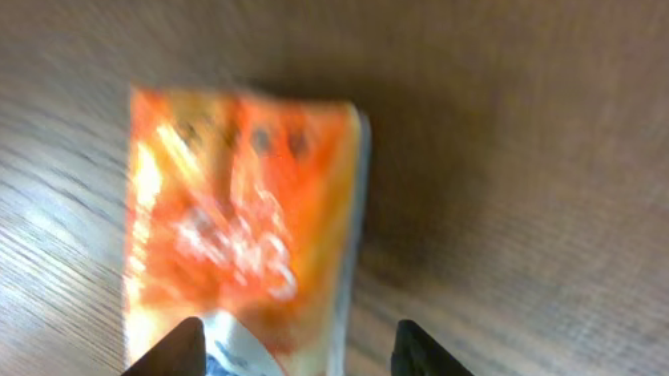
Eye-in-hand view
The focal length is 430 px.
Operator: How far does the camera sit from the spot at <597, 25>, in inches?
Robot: 3.8 inches
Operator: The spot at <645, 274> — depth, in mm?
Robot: 102 millimeters
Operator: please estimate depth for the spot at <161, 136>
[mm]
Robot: 91 millimeters
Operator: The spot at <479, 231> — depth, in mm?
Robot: 107 millimeters
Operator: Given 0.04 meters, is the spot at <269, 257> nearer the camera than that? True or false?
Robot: false
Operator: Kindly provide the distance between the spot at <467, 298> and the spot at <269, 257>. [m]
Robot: 0.053 meters
